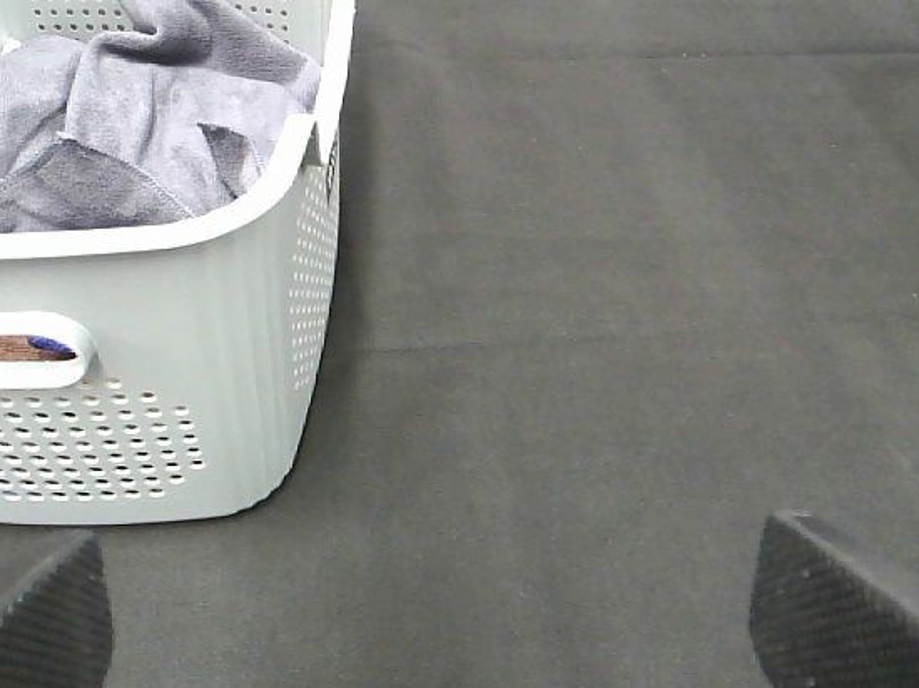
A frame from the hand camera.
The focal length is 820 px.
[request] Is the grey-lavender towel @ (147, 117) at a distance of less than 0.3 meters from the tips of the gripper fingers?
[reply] No.
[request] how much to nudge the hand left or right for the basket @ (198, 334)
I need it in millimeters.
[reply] Best guess: 77 millimeters left.
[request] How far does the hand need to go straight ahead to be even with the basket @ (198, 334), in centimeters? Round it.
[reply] Something like 17 centimeters.
